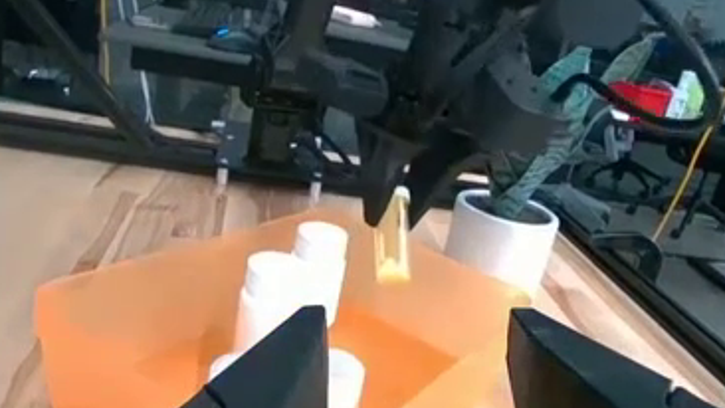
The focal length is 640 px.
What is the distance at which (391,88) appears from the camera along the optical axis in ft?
1.225

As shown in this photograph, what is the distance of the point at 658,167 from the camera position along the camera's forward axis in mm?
3520

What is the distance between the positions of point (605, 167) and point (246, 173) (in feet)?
10.460

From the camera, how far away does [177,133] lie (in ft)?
2.584

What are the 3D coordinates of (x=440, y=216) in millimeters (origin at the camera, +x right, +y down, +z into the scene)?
(90, 15, 745)

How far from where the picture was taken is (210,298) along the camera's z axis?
427mm

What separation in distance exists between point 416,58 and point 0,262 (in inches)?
13.02

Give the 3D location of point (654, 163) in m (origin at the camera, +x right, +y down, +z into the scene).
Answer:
(1.604, -0.222, 3.522)

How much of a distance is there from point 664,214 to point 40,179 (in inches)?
137.56

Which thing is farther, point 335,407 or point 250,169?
point 250,169

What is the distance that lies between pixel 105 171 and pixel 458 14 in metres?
0.460

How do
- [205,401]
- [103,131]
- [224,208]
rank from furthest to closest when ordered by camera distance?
1. [103,131]
2. [224,208]
3. [205,401]

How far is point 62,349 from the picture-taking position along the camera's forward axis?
1.002 ft

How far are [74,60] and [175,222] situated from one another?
0.242 metres

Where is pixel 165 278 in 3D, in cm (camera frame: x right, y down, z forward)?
(-12.0, 4.5, 39.1)

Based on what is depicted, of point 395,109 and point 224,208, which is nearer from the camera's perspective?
point 395,109

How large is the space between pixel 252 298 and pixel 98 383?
108 mm

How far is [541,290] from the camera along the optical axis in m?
0.603

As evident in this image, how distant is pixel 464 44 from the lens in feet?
1.163

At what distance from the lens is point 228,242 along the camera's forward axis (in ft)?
1.394

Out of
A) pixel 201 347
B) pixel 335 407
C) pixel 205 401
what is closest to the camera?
pixel 205 401

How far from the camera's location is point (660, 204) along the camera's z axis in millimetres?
3545

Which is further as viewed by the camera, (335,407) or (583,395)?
(335,407)
